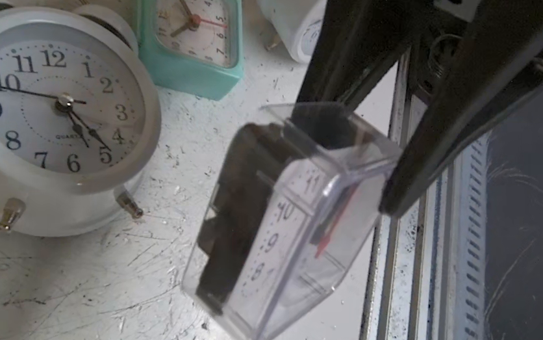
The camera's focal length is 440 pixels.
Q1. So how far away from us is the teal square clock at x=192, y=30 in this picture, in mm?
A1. 258 mm

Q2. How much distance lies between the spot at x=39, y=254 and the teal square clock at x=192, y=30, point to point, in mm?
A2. 140 mm

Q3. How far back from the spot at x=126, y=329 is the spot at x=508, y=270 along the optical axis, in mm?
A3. 187 mm

